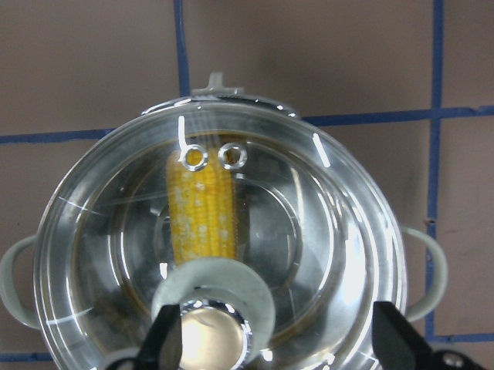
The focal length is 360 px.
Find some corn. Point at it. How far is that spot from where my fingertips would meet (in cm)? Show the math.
Where the fingertips would meet: pixel (274, 314), depth ≈ 16.0 cm
Corn: pixel (203, 221), depth ≈ 26.3 cm
Forward = object depth − fingertip depth = 26.3 − 16.0 = 10.3 cm
Right of the fingertips ≈ -4.5 cm
Down from the fingertips ≈ -3.1 cm
Distance = √(forward² + right² + down²) = √(10.3² + (-4.5)² + (-3.1)²) = 11.7 cm
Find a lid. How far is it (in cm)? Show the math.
Pixel: (210, 176)
Edges: (39, 232), (398, 231)
Size in the image = √((398 − 39)² + (232 − 231)²) = 359 px
Actual size ≈ 23.3 cm
Distance = focal length × actual size / size in the image = 360 × 23.3 / 359 = 23.4 cm
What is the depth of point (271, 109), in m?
0.227
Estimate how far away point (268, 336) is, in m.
0.204
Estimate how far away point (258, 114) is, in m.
0.227
